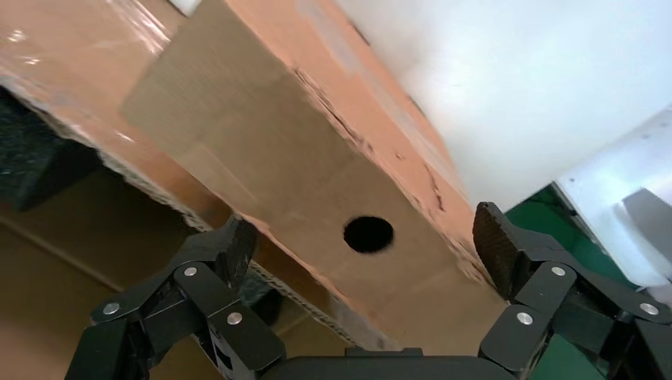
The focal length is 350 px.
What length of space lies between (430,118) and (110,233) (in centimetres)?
35.7

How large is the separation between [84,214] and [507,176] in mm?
452

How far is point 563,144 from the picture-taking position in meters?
0.360

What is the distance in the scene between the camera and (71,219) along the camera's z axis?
339 millimetres

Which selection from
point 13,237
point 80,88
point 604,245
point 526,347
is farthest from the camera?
point 604,245

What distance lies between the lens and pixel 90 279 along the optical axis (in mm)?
333

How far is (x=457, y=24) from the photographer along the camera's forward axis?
30.1 centimetres

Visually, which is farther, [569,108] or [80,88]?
[569,108]

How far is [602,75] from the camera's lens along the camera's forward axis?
1.064 feet

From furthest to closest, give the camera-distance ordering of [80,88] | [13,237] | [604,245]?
[604,245] → [13,237] → [80,88]

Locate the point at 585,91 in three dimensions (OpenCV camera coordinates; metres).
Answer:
(0.242, -0.100, 0.332)

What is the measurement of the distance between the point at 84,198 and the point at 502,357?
1.359ft

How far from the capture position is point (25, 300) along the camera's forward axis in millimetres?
290

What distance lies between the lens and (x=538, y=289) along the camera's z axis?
95mm

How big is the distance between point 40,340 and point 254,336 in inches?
12.65

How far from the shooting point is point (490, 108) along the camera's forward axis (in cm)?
34.1

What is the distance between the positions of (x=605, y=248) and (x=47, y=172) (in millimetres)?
1125

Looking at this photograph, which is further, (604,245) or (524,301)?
(604,245)

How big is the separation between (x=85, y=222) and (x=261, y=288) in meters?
0.194

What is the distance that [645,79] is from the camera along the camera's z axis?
327mm

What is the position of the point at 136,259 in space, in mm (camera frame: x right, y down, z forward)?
(-219, 71, 375)

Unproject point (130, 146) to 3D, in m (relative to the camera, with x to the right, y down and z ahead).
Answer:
(-0.077, -0.018, 0.127)

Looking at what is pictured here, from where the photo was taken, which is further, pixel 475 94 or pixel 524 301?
pixel 475 94
